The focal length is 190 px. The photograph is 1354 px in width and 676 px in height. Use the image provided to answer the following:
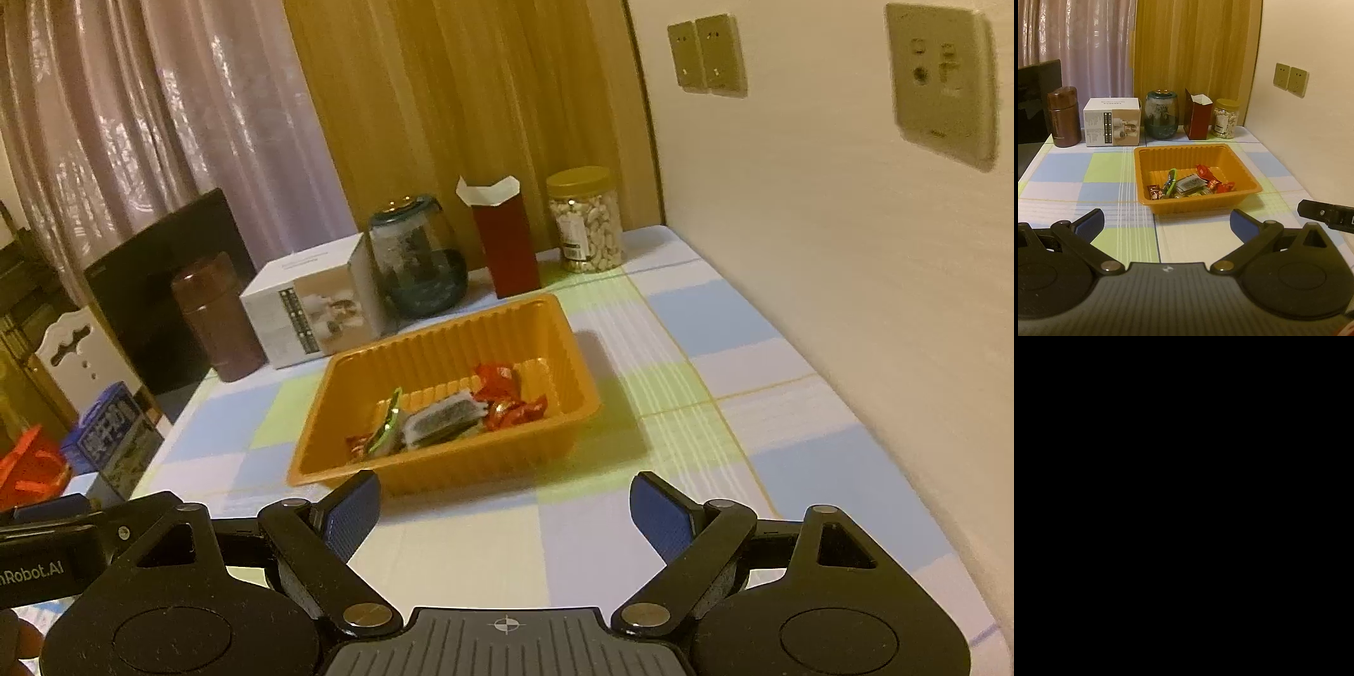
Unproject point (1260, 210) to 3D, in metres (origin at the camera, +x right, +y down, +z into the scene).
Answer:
(0.186, 0.105, 0.449)

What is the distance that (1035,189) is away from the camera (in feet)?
1.286

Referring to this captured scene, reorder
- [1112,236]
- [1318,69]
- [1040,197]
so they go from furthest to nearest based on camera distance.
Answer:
[1318,69]
[1040,197]
[1112,236]

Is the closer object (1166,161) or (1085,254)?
(1085,254)

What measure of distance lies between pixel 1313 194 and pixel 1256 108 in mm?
443

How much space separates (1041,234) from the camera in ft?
0.235

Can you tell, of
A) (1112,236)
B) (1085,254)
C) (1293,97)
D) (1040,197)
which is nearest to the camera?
(1085,254)

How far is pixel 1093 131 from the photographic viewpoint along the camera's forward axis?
0.562 meters

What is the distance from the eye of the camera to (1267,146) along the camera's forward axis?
2.384ft

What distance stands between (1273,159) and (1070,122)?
722 millimetres

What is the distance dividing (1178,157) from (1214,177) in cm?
11.4

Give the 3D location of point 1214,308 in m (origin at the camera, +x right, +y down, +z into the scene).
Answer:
(0.009, 0.039, 0.043)

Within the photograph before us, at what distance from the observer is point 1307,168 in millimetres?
528

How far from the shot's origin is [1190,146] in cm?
54.0

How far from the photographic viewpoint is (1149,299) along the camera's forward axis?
4.5 cm

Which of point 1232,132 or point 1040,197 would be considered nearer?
point 1040,197

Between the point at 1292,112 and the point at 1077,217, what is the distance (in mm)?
700

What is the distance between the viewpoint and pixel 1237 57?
684 millimetres

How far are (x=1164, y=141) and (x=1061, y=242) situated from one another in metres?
0.625

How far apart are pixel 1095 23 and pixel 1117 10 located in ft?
0.641

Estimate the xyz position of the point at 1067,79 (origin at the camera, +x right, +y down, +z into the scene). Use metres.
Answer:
(-0.931, -0.710, 1.216)

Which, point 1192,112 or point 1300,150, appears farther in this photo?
point 1192,112

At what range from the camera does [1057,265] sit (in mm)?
50
